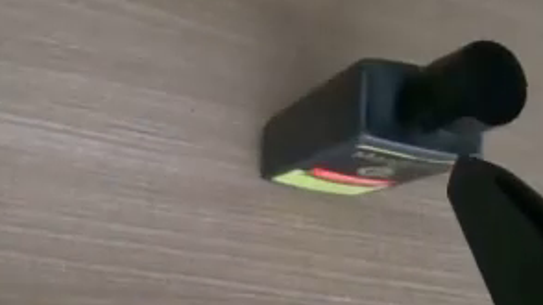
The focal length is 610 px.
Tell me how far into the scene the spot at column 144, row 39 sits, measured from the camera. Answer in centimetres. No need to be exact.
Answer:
33 centimetres or so.
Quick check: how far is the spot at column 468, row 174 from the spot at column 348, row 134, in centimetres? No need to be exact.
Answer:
Around 13 centimetres.
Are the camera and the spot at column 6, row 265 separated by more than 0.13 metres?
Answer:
Yes
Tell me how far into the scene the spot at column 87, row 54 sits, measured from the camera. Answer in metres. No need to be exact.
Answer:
Depth: 0.32 metres.
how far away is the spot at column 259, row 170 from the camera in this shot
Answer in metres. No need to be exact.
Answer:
About 0.34 metres.
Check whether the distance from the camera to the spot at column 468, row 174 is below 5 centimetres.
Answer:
No
